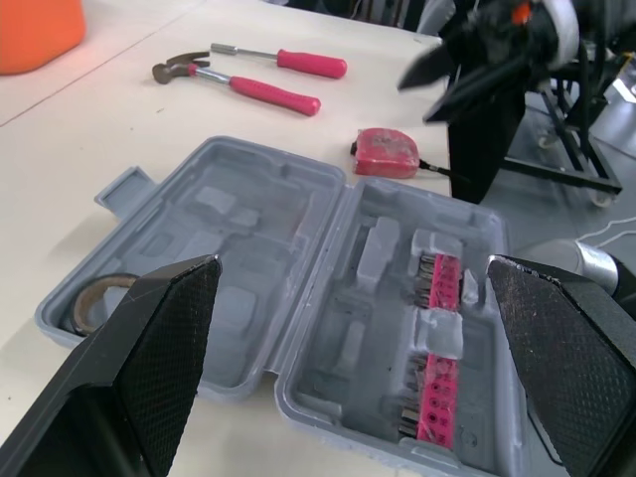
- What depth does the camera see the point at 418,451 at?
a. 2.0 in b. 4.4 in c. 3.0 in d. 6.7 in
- d.
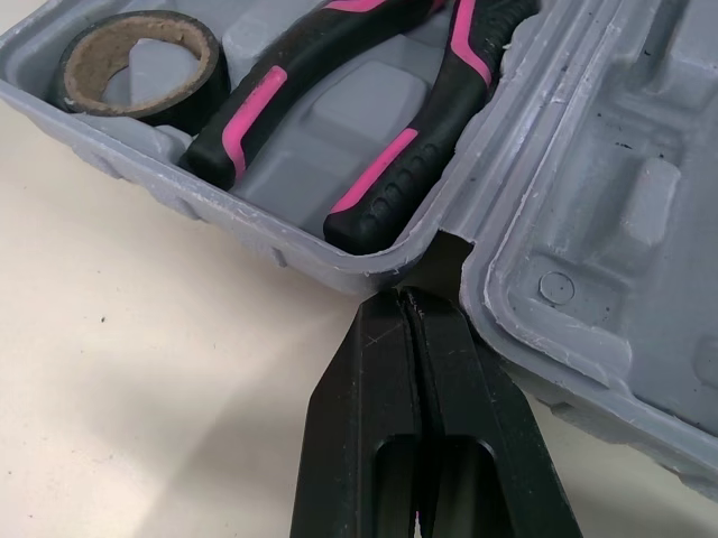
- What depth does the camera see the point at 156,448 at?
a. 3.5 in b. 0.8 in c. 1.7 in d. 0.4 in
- a.
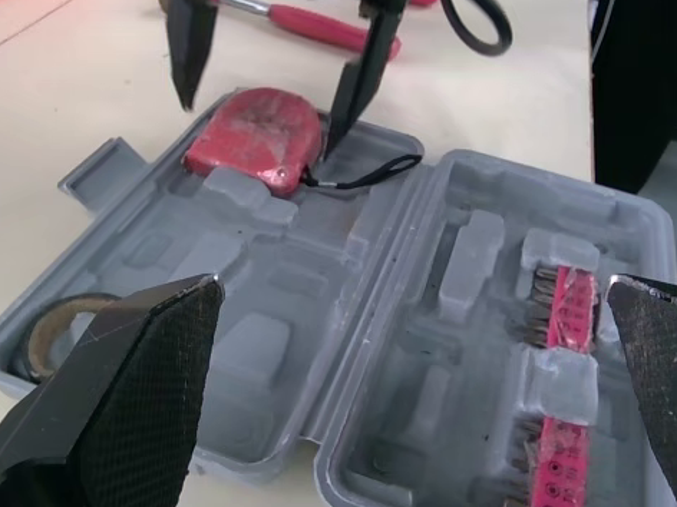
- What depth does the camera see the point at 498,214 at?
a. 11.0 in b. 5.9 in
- a.
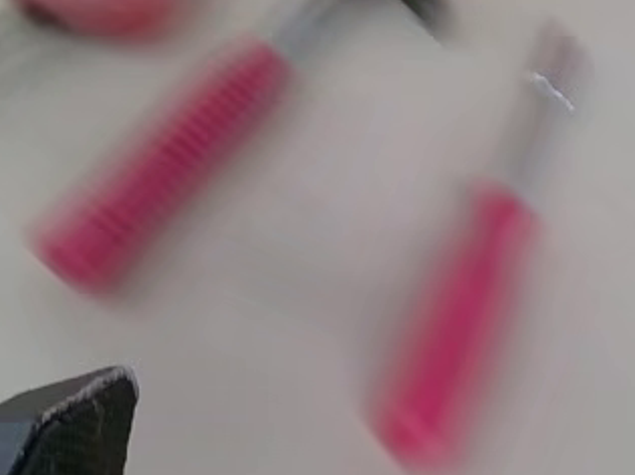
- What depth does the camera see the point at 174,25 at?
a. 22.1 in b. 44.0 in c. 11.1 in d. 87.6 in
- c.
